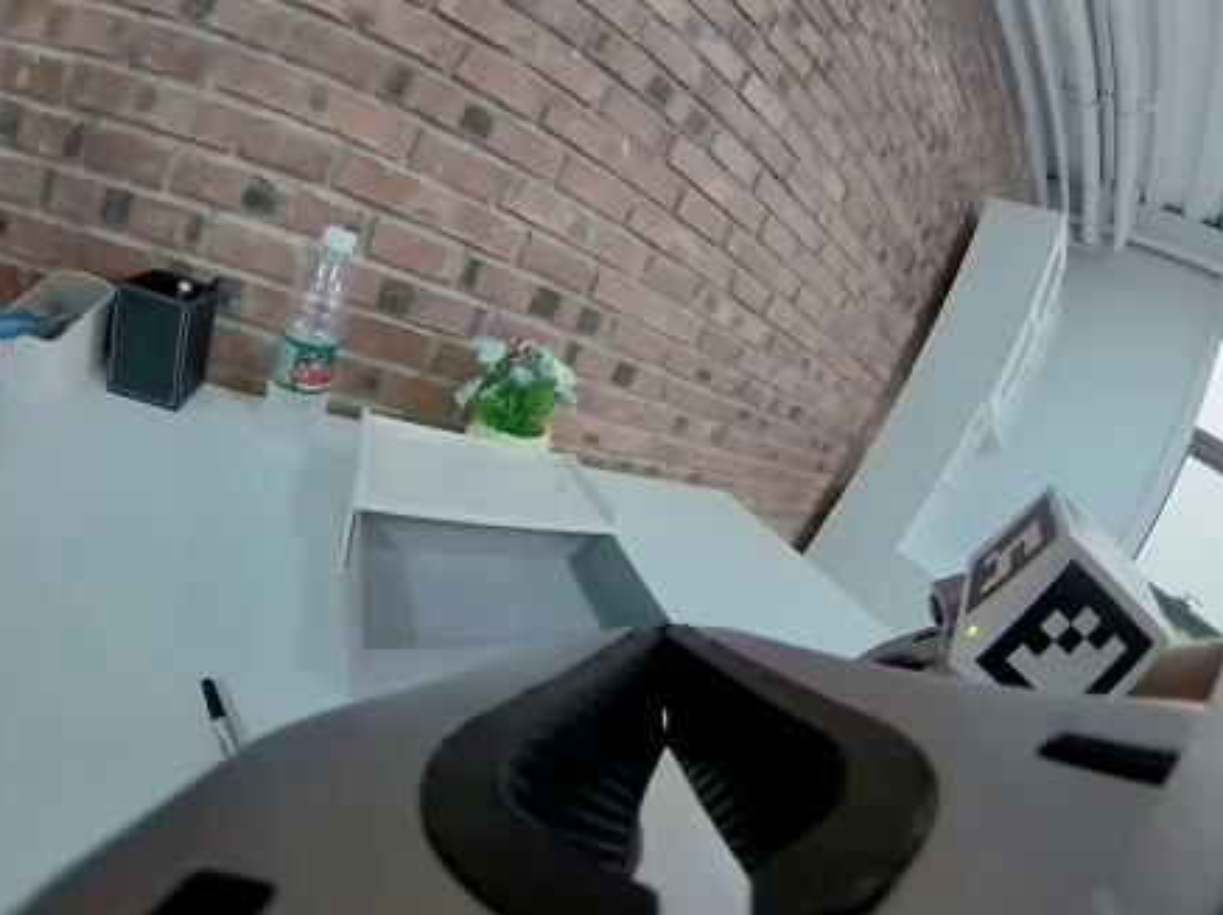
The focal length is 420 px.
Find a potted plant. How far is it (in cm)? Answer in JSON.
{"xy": [521, 381], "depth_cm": 49.7}
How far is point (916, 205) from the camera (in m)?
0.985
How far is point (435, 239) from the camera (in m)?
0.471
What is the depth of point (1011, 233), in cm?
103.6
